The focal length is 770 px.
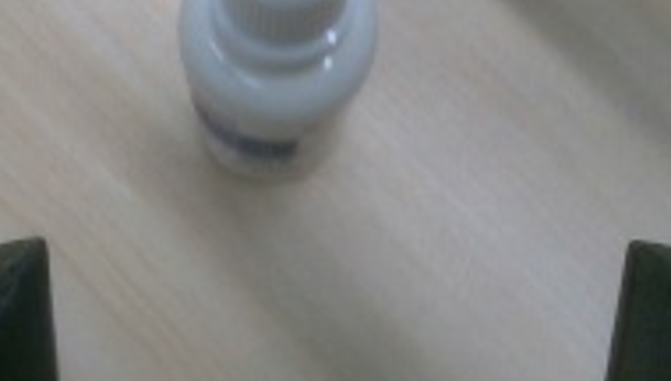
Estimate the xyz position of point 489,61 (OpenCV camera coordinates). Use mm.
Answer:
(33, -28, 173)

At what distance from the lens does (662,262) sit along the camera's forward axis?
92 mm

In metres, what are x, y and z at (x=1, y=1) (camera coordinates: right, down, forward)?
(-0.073, -0.041, 0.163)

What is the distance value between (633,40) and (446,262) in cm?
6.5

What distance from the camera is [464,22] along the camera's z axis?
174mm

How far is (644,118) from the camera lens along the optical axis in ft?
0.574

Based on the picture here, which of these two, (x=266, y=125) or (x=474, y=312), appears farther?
(x=474, y=312)

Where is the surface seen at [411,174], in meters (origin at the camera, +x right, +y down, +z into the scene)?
(0.016, -0.003, 0.167)

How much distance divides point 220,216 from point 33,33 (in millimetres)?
57

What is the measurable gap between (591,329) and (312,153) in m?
0.070

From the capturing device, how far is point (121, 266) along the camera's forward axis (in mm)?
157

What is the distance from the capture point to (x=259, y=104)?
112 millimetres

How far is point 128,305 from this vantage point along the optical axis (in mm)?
156

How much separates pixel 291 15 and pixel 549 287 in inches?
3.84

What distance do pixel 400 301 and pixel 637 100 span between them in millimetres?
69

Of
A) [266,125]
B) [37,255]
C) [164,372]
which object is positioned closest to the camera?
[37,255]

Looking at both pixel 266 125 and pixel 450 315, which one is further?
pixel 450 315

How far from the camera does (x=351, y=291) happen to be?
6.36 inches

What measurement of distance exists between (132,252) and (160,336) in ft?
0.061

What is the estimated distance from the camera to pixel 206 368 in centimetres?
15.6

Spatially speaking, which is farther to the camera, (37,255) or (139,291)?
(139,291)

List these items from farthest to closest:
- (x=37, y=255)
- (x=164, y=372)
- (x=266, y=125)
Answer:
(x=164, y=372) > (x=266, y=125) > (x=37, y=255)

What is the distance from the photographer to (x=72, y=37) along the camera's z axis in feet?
0.536
